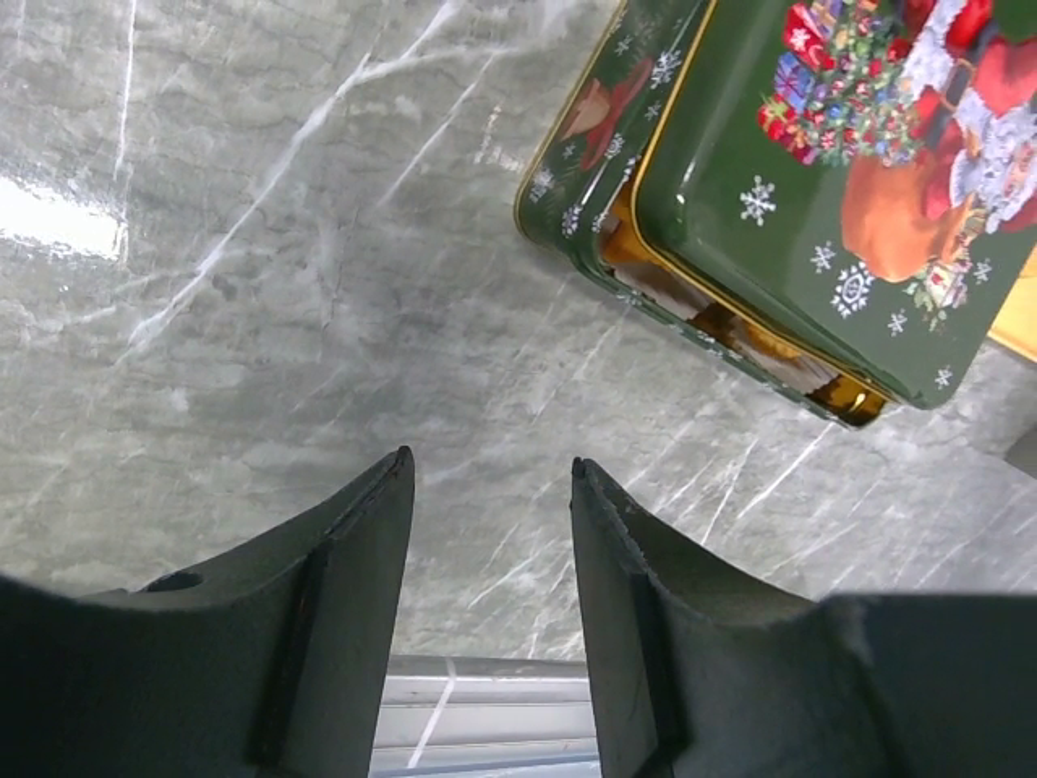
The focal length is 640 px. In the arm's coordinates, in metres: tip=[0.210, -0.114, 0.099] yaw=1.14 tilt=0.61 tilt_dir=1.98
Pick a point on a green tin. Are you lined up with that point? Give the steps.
Green tin: pixel (798, 179)
Going straight down, the gripper lands at: (392, 342)
Gap right in the image ≈ 0.097 m
Gap up in the image ≈ 0.060 m
Image right, in the arm's axes = (cos(yaw), sin(yaw)) = (cos(1.14), sin(1.14)) = (0.418, 0.909)
Image up, in the arm's axes = (-sin(yaw), cos(yaw)) = (-0.909, 0.418)
Move = gap right · image right + gap up · image up = 0.097 · (0.418, 0.909) + 0.060 · (-0.909, 0.418) = (-0.014, 0.113) m
Goal = tip + move = (0.210, -0.114) + (-0.014, 0.113) = (0.196, -0.001) m
Distance to move = √((-0.014)² + 0.113²) = 0.114 m
Lined up (within 0.02 m)? 0.114 ≥ 0.02, so no
